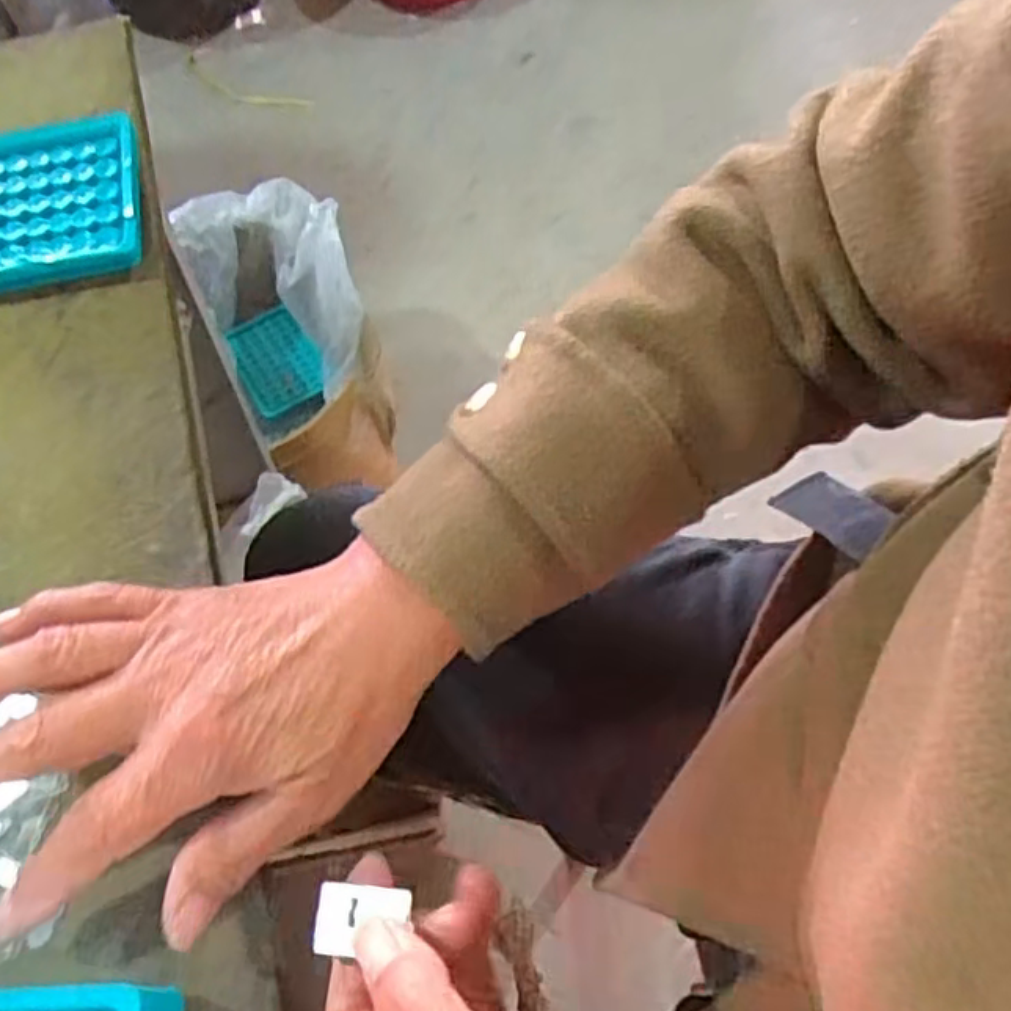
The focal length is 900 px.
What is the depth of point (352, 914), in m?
0.258
